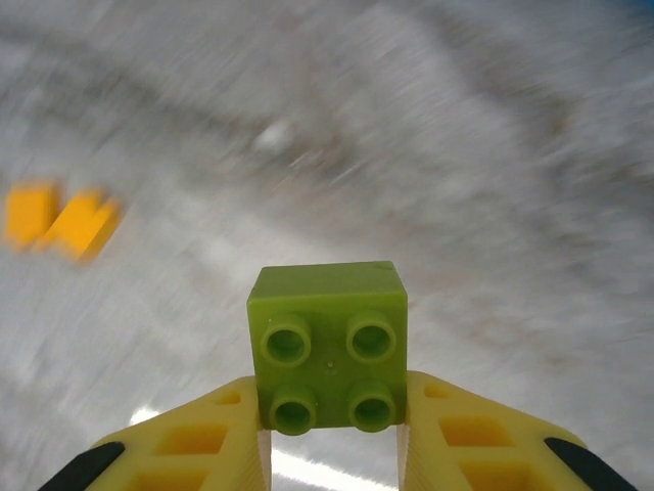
The depth of the lime green lego seen at [329, 343] is 8.1 cm.
The spot at [423, 437] is at a depth of 6.3 cm.
In the comparison between the spot at [536, 213] and the spot at [105, 447], the closer to the camera is the spot at [105, 447].
From the lens, the spot at [14, 175] is about 29.9 cm away.
The camera sees the spot at [148, 19] at a depth of 30.9 cm.
The scene depth at the spot at [511, 244] is 26.4 cm.
